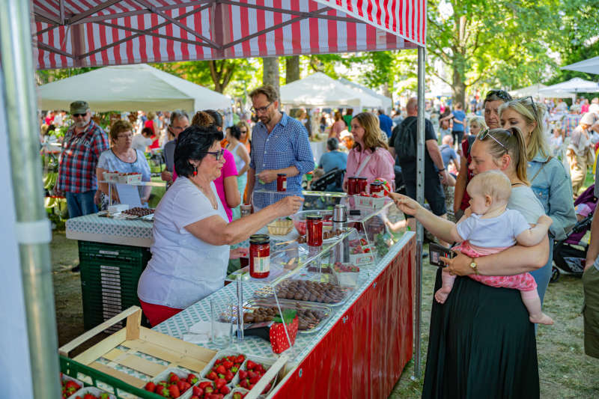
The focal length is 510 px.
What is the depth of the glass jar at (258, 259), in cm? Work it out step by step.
Opposite edges: (259, 234), (259, 278)
Physical size ~ 20.0 cm
Size in pixels = 278 - 234 = 44 px
Distance from the camera = focal length * physical size / size in pixels = 510 * 20.0 / 44 = 231.8 cm
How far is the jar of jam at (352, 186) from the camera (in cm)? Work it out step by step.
Opposite edges: (352, 177), (352, 195)
Physical size ~ 15.1 cm
Size in pixels = 195 - 177 = 18 px
Distance from the camera = focal length * physical size / size in pixels = 510 * 15.1 / 18 = 427.8 cm
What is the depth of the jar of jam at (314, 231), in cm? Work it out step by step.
Opposite edges: (314, 215), (314, 247)
Physical size ~ 18.0 cm
Size in pixels = 247 - 215 = 32 px
Distance from the camera = focal length * physical size / size in pixels = 510 * 18.0 / 32 = 286.9 cm
